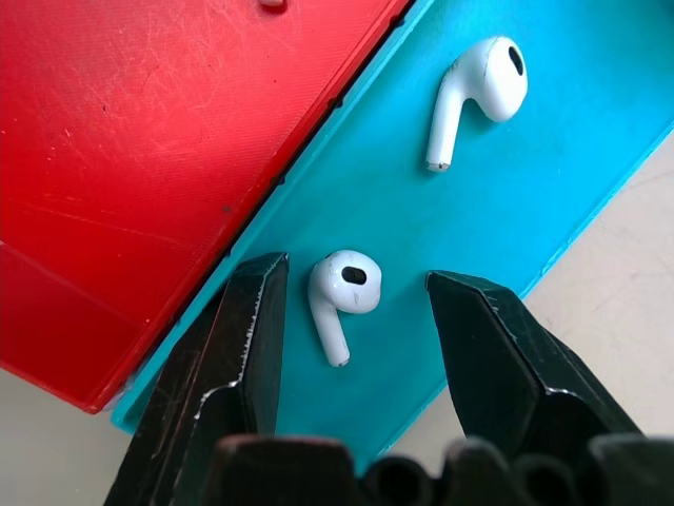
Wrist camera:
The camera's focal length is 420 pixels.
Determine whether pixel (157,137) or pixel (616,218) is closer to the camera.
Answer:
pixel (157,137)
